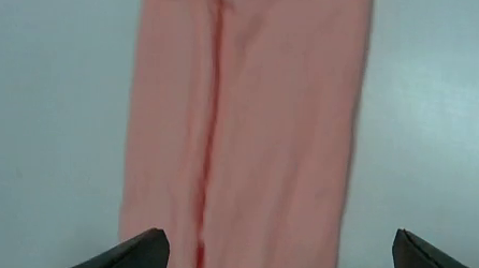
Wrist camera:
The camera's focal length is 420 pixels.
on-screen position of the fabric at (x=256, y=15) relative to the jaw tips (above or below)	above
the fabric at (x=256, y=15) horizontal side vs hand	left
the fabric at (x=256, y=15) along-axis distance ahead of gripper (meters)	0.236
